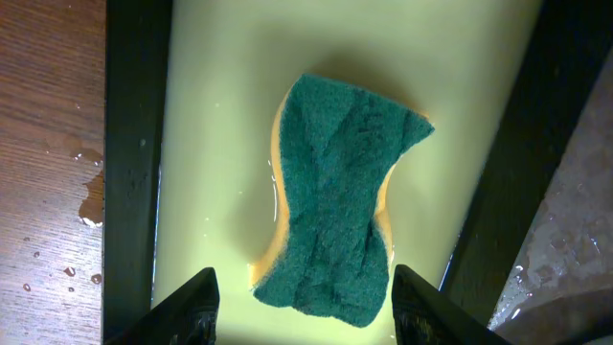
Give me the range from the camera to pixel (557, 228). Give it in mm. 177 millimetres
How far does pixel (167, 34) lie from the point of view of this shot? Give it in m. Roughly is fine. 0.15 metres
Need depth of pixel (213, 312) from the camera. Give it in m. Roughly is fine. 0.09 metres
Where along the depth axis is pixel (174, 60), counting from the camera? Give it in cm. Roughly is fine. 16 centimetres
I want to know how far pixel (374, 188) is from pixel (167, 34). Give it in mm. 125 millimetres
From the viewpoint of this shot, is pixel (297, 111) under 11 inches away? yes
